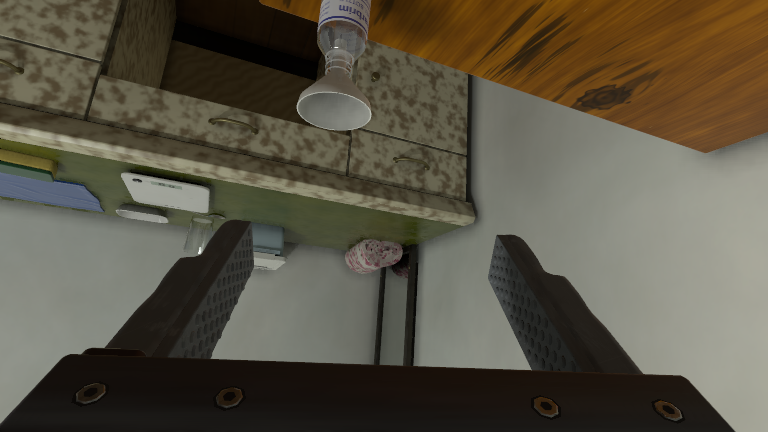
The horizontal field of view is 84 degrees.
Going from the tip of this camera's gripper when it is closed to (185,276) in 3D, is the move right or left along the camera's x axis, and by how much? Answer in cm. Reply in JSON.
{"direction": "left", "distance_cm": 5.1}

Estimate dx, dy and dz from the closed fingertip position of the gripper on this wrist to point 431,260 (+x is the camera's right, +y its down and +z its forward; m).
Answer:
(0.146, 0.120, 1.111)

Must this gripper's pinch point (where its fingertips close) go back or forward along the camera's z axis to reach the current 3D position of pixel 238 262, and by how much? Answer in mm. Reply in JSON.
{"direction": "back", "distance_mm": 23}

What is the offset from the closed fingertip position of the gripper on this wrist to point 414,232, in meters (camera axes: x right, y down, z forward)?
(0.091, 0.034, 1.049)

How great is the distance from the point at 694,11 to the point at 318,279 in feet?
4.24

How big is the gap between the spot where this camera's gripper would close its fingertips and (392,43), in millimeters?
304

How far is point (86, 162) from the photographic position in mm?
855

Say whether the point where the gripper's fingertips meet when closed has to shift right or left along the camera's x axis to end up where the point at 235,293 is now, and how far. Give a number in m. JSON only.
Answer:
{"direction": "left", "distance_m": 0.044}

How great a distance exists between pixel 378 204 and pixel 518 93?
0.43 meters

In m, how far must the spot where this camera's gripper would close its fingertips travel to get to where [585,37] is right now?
0.34

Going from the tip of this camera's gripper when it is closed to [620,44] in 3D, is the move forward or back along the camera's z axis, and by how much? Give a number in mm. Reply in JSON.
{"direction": "forward", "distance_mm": 225}

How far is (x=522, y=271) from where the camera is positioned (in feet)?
0.45

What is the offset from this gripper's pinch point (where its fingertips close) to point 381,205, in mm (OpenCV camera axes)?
(-2, -38, 827)

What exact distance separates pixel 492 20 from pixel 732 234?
0.43 metres

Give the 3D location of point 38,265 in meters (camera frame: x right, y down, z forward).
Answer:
(-0.964, 0.138, 1.187)

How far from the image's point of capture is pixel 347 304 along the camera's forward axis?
149.9 cm

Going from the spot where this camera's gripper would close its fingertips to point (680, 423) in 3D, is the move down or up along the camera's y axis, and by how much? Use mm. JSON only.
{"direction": "down", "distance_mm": 20}

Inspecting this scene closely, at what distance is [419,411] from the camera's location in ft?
0.22

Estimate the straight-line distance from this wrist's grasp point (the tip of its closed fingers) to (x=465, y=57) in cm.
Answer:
32.0

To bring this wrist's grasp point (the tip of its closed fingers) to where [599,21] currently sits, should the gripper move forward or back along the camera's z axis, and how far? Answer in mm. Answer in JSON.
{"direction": "forward", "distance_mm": 200}
